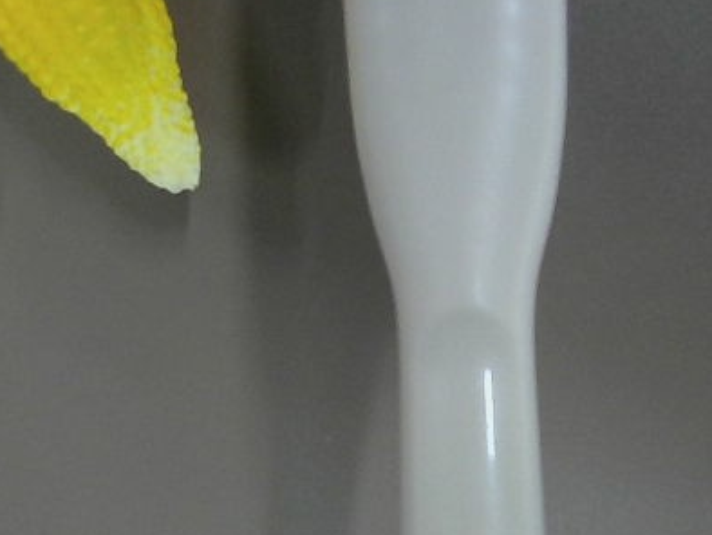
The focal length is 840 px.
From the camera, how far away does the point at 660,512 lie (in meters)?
0.244

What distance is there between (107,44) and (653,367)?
171mm

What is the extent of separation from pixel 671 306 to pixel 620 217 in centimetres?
3.0

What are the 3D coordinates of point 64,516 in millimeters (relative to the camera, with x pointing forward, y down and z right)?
(257, 76, -89)

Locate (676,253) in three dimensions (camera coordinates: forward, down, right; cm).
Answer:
(23.5, -0.4, 9.2)

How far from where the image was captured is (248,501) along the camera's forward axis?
252 millimetres

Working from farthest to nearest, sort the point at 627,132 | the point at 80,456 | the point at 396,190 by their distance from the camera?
the point at 80,456 → the point at 627,132 → the point at 396,190

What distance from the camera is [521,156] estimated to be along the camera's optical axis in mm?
133

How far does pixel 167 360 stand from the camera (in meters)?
0.249

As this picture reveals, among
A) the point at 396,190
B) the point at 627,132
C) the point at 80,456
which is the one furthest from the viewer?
the point at 80,456

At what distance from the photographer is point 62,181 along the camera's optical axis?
0.804ft

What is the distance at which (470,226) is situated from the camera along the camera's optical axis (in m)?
0.130

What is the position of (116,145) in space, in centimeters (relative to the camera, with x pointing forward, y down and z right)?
(21.6, -3.1, -6.0)

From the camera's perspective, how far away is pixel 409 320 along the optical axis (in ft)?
0.434

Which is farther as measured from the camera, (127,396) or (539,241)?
(127,396)

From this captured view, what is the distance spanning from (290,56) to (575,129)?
8.2 centimetres

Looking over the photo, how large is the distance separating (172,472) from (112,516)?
0.077 ft

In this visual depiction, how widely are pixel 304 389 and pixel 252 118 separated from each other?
0.079m

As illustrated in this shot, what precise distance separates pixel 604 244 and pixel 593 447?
0.198 ft

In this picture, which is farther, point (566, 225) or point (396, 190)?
point (566, 225)

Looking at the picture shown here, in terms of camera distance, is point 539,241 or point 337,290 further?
point 337,290

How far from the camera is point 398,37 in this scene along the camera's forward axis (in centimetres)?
13.3

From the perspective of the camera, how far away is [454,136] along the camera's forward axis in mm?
130
